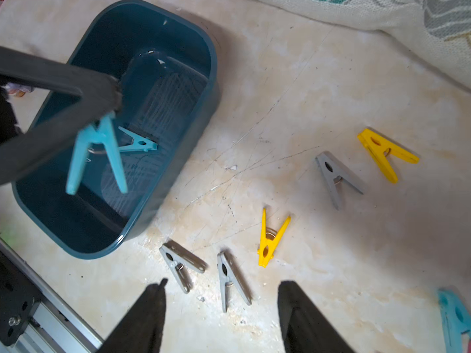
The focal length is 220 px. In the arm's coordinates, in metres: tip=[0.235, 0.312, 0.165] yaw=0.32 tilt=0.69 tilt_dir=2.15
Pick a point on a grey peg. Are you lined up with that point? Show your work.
Grey peg: pixel (336, 172)
Going straight down, the gripper lands at: (252, 255)
Offset right in the image ~ 0.088 m
Offset up in the image ~ 0.079 m
Image right, in the arm's axes = (cos(yaw), sin(yaw)) = (cos(0.32), sin(0.32)) = (0.949, 0.315)
Image up, in the arm's axes = (-sin(yaw), cos(yaw)) = (-0.315, 0.949)
Move = offset right * image right + offset up * image up = 0.088 * (0.949, 0.315) + 0.079 * (-0.315, 0.949) = (0.059, 0.103) m
Goal = tip + move = (0.235, 0.312) + (0.059, 0.103) = (0.294, 0.415) m
Length of the move = sqrt(0.059**2 + 0.103**2) = 0.119 m
Lined up (within 0.02 m)? 0.119 >= 0.02, so no
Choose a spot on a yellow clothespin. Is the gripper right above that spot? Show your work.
Yellow clothespin: pixel (378, 145)
Going straight down, the gripper lands at: (252, 255)
Offset right in the image ~ 0.130 m
Offset up in the image ~ 0.103 m
Image right, in the arm's axes = (cos(yaw), sin(yaw)) = (cos(0.32), sin(0.32)) = (0.949, 0.315)
Image up, in the arm's axes = (-sin(yaw), cos(yaw)) = (-0.315, 0.949)
Move = offset right * image right + offset up * image up = 0.130 * (0.949, 0.315) + 0.103 * (-0.315, 0.949) = (0.091, 0.139) m
Goal = tip + move = (0.235, 0.312) + (0.091, 0.139) = (0.326, 0.451) m
Length of the move = sqrt(0.091**2 + 0.139**2) = 0.166 m
Lined up (within 0.02 m)? 0.166 >= 0.02, so no
